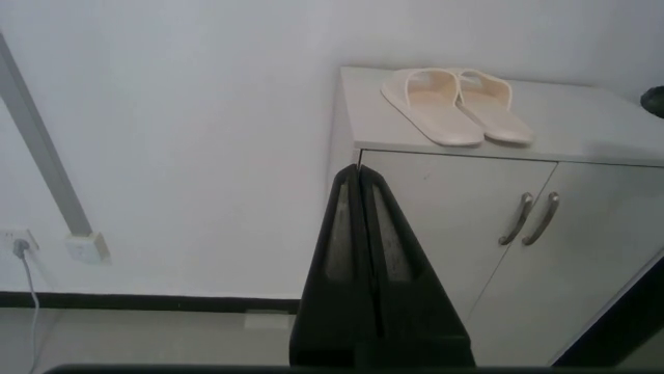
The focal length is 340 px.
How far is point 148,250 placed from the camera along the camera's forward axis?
699 mm

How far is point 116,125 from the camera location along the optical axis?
0.544 metres

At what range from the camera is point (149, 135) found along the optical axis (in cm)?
55.6

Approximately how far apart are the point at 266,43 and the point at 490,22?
0.343 metres

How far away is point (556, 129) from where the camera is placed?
0.399 meters

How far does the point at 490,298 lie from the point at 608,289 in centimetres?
18.5

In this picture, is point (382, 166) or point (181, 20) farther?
point (181, 20)

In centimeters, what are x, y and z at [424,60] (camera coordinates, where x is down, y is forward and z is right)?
(-20.5, 53.0, 15.1)

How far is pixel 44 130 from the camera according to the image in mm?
537

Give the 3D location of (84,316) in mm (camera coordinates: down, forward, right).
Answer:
(295, 773, -572)

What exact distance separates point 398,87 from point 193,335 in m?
0.720

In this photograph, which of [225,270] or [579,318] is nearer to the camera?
[579,318]

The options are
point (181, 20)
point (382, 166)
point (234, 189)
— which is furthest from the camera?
point (234, 189)

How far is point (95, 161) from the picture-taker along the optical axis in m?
0.576

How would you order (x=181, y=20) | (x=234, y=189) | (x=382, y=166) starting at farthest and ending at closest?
(x=234, y=189)
(x=181, y=20)
(x=382, y=166)

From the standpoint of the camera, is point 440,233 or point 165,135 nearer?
point 440,233

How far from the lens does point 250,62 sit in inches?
19.94

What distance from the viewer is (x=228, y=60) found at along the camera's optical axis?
502 mm

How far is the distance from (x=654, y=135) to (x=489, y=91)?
0.760ft

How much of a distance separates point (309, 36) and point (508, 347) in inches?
24.43

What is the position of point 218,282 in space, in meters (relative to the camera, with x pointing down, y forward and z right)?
(0.211, 0.765, -0.255)

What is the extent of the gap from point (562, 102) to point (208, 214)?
0.629 metres

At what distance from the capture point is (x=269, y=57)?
50.5 centimetres
